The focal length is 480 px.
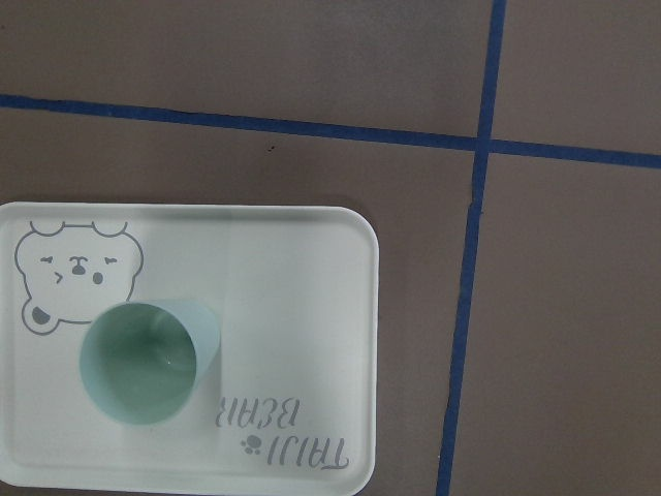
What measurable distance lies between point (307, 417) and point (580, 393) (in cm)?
20.9

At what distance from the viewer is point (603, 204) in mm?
356

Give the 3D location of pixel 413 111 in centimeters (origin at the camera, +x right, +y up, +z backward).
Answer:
(6.2, 10.2, -36.1)

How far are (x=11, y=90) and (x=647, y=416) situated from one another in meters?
0.55

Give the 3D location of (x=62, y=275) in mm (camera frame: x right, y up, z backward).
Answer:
(-211, -23, -374)

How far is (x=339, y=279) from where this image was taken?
1.195 ft

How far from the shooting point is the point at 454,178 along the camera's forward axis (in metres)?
0.36

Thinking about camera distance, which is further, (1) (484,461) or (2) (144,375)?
(1) (484,461)

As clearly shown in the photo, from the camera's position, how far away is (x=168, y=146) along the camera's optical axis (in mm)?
369

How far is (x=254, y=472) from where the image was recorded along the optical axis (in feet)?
1.22

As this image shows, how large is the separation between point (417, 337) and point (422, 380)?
0.03 metres

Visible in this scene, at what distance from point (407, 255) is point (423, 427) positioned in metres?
0.13

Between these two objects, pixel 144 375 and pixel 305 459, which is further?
pixel 305 459

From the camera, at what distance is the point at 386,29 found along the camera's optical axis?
0.36m

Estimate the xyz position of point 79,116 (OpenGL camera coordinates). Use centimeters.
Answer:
(-19.7, 10.2, -37.2)

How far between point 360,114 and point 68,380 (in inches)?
12.18

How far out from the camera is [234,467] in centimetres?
37.3

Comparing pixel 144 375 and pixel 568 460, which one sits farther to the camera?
pixel 568 460

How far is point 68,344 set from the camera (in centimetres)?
37.6

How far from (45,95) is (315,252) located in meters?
0.24

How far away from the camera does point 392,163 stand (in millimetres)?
362
